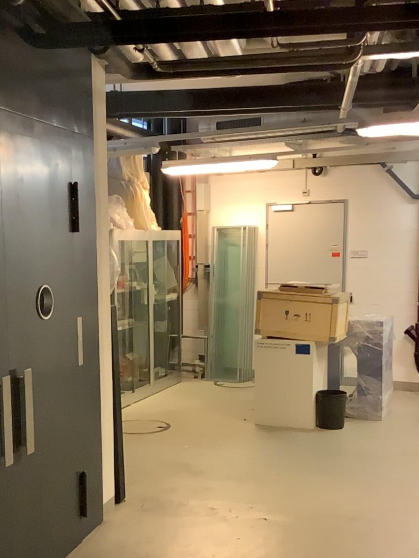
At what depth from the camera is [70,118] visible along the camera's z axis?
7.54ft

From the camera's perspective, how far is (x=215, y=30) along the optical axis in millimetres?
3543

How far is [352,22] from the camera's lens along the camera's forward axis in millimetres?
3512

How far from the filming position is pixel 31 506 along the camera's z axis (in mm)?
4323

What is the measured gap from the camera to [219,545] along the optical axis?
15.9ft

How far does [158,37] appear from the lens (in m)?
3.59

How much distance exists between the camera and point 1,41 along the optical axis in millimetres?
2337
